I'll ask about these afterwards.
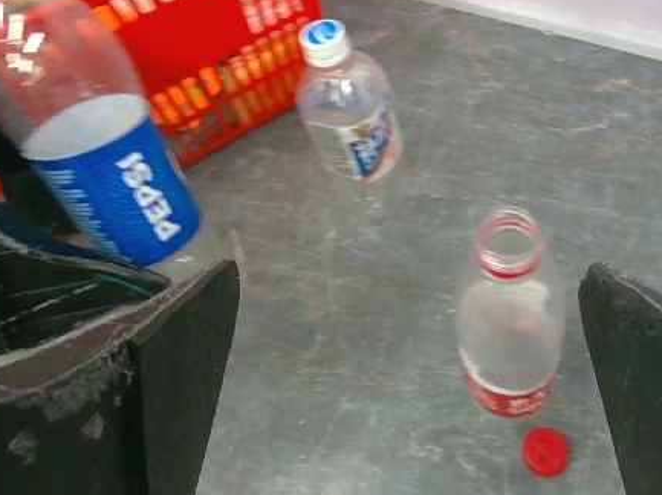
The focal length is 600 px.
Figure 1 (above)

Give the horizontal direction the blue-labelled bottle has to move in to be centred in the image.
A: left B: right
B: right

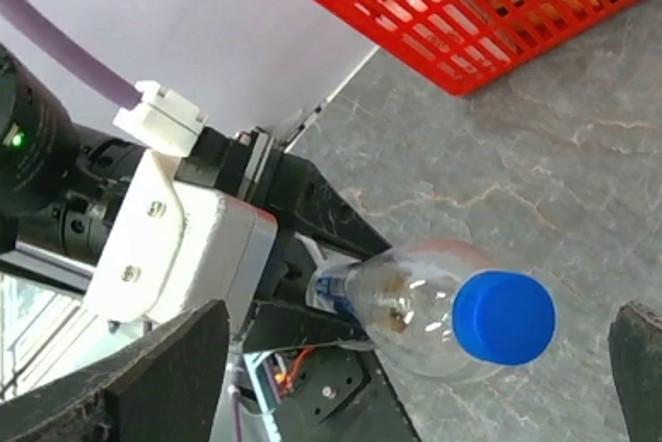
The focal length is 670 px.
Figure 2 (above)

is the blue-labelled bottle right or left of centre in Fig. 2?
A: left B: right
B: right

